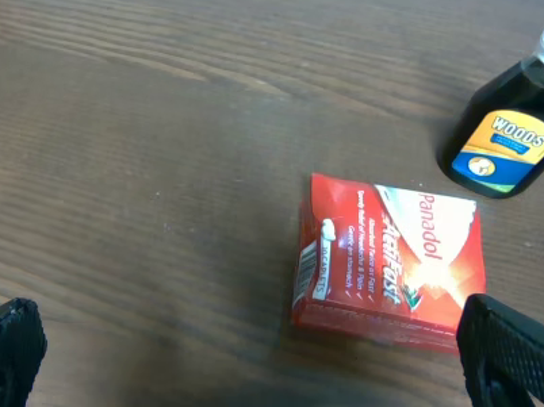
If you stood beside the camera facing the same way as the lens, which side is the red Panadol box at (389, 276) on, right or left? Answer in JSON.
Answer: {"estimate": "right"}
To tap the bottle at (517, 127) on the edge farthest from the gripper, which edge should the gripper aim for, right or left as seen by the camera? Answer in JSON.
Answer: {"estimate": "right"}
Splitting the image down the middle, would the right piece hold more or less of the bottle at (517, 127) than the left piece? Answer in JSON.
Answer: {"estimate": "more"}
